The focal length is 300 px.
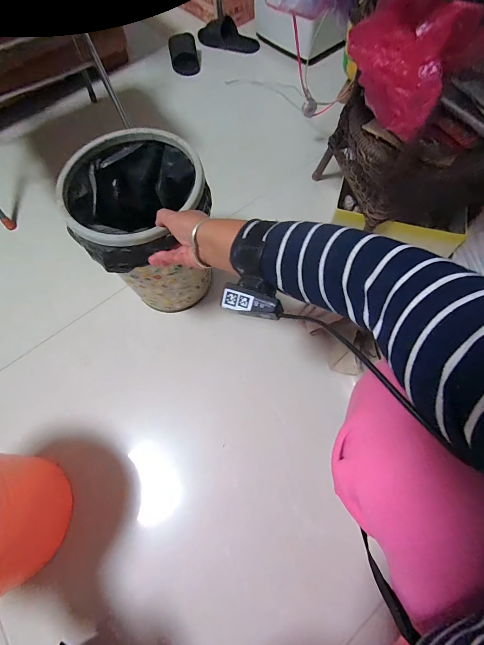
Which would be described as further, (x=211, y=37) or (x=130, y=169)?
(x=211, y=37)

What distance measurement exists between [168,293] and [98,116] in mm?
955

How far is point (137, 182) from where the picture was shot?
1.948ft

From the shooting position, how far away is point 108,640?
492 millimetres

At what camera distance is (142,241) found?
17.96 inches

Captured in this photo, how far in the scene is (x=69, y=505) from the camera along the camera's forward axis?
1.862 ft

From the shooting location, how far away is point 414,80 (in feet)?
1.21

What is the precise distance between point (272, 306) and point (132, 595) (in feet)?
1.89

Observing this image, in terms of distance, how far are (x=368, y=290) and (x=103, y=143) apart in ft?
1.67

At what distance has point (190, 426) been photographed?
820mm

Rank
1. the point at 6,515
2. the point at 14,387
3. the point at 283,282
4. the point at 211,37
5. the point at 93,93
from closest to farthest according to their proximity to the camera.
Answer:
the point at 283,282, the point at 6,515, the point at 14,387, the point at 93,93, the point at 211,37

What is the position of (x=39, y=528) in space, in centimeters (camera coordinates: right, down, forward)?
(-32.6, 33.2, 48.7)

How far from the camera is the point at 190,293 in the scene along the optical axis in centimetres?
67.3

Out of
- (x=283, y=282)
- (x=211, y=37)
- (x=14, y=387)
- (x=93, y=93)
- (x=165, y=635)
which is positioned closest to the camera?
(x=283, y=282)

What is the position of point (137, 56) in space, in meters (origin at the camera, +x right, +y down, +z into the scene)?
(-0.400, -1.023, 1.162)

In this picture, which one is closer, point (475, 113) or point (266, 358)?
point (475, 113)

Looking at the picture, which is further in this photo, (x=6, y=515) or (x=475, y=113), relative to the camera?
(x=475, y=113)

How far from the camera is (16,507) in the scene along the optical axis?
0.44 metres

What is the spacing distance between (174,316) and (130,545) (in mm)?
491

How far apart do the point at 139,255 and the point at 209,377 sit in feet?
1.44

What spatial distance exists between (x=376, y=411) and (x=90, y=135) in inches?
54.82

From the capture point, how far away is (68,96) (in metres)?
1.06

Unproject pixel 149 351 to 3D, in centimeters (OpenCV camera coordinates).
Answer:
(-24.4, 7.5, 79.5)
